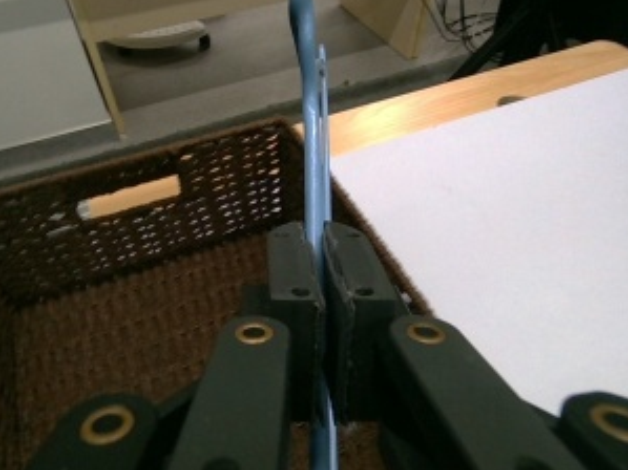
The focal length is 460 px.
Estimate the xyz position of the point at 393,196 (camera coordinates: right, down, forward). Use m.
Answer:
(0.079, -0.040, 0.475)

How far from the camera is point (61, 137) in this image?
1.339m

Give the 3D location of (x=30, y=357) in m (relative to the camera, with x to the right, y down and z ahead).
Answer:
(-0.222, 0.096, 0.334)

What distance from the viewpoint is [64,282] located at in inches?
14.43

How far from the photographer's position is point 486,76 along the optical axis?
0.663 m

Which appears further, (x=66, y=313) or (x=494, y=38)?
(x=494, y=38)

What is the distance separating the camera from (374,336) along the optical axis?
0.266ft

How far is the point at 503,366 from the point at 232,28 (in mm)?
1927

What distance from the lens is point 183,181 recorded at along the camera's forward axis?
1.168 ft

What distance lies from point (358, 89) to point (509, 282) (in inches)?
54.96

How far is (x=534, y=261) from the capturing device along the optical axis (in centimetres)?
42.8

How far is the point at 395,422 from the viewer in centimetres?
7.6

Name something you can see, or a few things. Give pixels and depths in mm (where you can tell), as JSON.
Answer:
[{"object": "wicker basket", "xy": [32, 298], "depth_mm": 361}, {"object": "blue hanger", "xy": [309, 110]}]

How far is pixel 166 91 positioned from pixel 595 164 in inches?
57.11

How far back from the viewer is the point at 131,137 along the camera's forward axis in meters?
1.439

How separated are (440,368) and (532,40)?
5.695 ft

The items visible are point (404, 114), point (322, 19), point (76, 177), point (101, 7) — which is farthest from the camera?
point (322, 19)

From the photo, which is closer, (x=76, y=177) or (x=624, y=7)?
(x=76, y=177)
